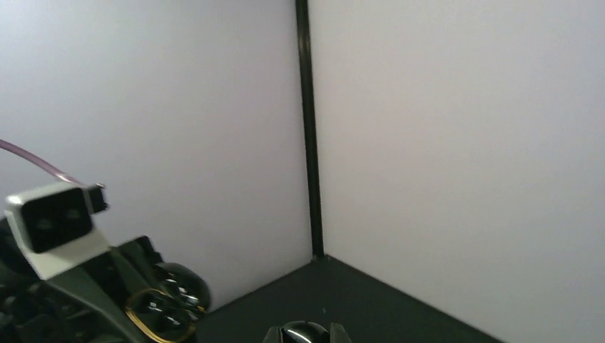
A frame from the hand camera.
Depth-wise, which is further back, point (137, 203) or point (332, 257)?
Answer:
point (332, 257)
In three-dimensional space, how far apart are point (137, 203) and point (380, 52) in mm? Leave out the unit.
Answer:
658
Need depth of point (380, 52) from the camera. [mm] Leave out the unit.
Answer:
715
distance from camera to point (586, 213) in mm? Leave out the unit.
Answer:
485
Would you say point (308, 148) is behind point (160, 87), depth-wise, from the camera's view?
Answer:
yes
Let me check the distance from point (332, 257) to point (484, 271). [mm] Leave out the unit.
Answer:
469
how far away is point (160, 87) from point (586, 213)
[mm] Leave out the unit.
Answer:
839
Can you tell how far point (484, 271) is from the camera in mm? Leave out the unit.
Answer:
632
